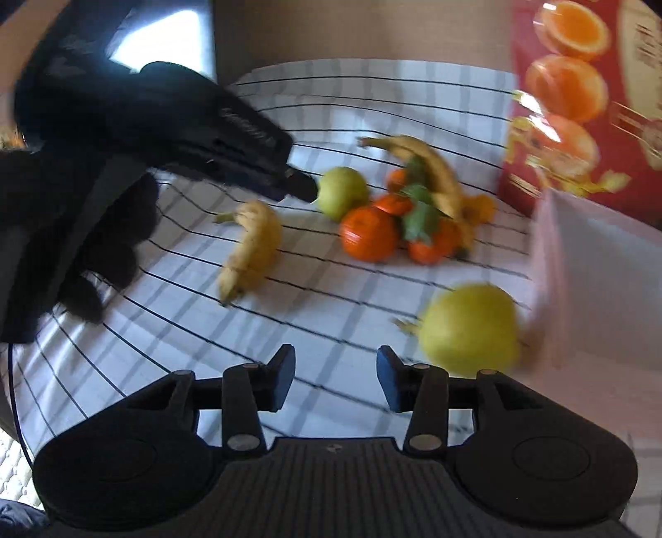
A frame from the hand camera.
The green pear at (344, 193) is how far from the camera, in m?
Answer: 0.293 metres
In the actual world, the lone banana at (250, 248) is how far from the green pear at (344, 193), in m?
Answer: 0.105 metres
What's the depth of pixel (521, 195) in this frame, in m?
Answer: 0.316 metres
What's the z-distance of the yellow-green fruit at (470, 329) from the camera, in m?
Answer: 0.155 metres
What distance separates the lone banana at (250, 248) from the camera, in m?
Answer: 0.257 metres
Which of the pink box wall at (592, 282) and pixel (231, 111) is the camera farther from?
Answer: The pink box wall at (592, 282)
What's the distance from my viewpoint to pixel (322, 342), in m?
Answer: 0.220 metres
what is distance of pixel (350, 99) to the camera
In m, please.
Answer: 0.390 metres
